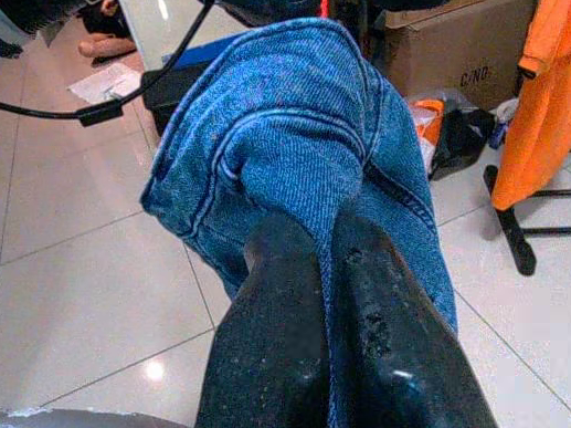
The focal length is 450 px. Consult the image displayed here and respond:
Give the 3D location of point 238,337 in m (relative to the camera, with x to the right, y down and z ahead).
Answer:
(-0.007, 0.017, 0.064)

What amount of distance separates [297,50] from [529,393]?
3.189 ft

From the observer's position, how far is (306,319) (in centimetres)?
6.5

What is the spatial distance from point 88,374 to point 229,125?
113.3cm

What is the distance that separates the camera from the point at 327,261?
8.7cm

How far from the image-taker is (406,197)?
0.483 ft

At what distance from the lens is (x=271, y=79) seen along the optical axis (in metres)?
0.11

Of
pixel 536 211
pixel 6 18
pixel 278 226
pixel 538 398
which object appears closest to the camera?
pixel 278 226

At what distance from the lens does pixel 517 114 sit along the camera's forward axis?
2.976 ft

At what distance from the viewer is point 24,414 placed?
0.32 m

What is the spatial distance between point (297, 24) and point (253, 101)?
1.14 inches

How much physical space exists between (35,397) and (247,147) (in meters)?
1.18

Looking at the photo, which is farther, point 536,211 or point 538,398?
point 536,211

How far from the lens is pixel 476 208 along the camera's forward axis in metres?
1.21

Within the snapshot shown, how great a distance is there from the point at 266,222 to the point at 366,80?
72 millimetres

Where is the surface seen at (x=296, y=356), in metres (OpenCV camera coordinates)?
(0.001, 0.019, 0.060)

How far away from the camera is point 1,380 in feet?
3.60

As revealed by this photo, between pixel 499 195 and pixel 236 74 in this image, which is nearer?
pixel 236 74

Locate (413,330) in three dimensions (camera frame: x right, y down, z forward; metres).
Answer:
(0.018, 0.016, 0.063)

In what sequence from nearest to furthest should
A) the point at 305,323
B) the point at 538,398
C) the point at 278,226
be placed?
the point at 305,323, the point at 278,226, the point at 538,398

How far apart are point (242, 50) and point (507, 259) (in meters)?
1.11

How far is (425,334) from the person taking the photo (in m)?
0.06

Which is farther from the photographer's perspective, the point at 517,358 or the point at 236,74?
the point at 517,358
